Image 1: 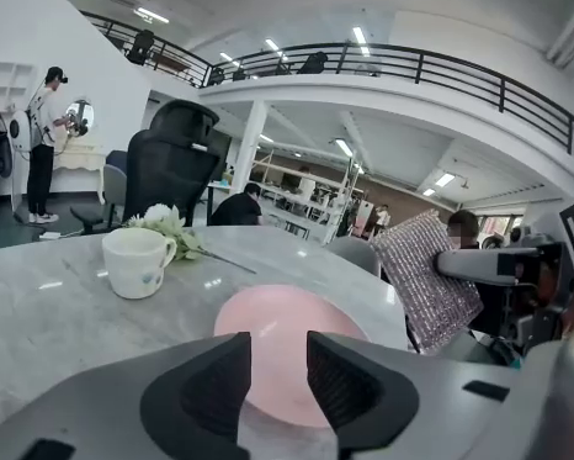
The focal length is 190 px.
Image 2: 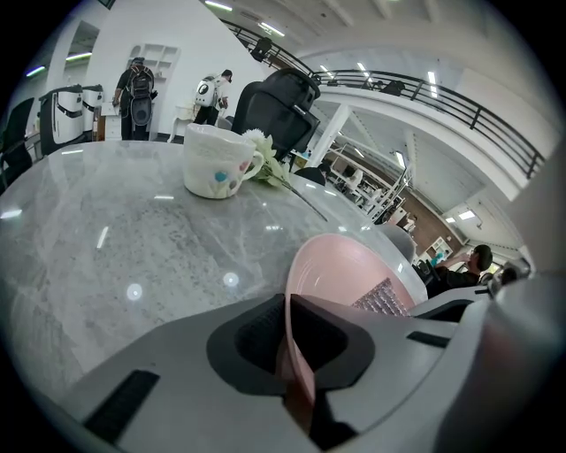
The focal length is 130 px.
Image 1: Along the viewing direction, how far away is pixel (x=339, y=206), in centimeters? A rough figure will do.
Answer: Pixel (x=339, y=206) appears at a camera distance of 321 cm.
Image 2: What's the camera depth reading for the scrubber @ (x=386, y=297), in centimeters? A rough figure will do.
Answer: The depth at the scrubber @ (x=386, y=297) is 8 cm.
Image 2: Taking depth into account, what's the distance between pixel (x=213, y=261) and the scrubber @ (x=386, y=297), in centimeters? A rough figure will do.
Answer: Between pixel (x=213, y=261) and the scrubber @ (x=386, y=297), the distance is 15 cm.
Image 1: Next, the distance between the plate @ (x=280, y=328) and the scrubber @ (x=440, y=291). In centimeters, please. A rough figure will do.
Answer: distance from the plate @ (x=280, y=328) to the scrubber @ (x=440, y=291) is roughly 24 cm
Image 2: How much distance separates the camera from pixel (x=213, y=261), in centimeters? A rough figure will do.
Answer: Seen from the camera, pixel (x=213, y=261) lies at a depth of 12 cm.
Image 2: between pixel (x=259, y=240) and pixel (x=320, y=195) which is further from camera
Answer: Ranking pixel (x=259, y=240) and pixel (x=320, y=195) by depth, the farther comes out as pixel (x=320, y=195).
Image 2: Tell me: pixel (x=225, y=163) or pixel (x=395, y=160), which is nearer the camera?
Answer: Weighing pixel (x=225, y=163) against pixel (x=395, y=160) for camera distance, the nearer is pixel (x=225, y=163).
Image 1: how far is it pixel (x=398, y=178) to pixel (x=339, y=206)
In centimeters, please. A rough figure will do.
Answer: In the real scene, pixel (x=398, y=178) and pixel (x=339, y=206) are separated by 363 cm, point to point.
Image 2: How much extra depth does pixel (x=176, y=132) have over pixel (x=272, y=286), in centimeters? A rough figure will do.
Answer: Relative to pixel (x=272, y=286), pixel (x=176, y=132) is further back by 201 cm.
